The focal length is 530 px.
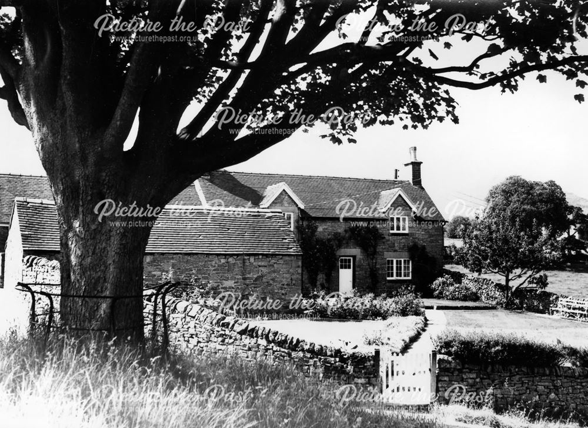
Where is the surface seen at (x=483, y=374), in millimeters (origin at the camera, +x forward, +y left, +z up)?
(13250, -4765, -4034)

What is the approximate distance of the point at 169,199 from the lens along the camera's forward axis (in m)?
7.61

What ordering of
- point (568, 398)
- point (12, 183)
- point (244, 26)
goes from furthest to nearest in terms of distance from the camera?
1. point (12, 183)
2. point (568, 398)
3. point (244, 26)

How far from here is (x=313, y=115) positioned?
7734 millimetres

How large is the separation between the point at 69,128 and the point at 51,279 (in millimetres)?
12049

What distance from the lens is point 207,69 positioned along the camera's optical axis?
25.4 ft

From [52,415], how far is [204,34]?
23.0ft

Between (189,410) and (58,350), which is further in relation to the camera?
(58,350)

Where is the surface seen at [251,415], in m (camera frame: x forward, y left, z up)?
(5.30, 0.42, -2.02)

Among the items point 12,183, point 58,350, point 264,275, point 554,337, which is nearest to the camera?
point 58,350

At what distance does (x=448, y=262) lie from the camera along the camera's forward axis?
164 feet

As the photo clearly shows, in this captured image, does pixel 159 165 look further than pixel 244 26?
No

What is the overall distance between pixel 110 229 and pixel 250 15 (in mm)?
4998

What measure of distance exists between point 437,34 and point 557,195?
58.1 m

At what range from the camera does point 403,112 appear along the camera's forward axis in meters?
9.48

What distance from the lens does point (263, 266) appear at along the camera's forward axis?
2397 centimetres

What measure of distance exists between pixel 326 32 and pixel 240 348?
6.19 meters

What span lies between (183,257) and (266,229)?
459 cm

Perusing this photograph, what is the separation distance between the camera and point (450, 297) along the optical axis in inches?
1248

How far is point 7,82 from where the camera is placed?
25.8ft

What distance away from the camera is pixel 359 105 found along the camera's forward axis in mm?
9258

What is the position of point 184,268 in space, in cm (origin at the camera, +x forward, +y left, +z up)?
(2303, 476, -239)

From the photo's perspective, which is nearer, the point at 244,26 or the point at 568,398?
the point at 244,26
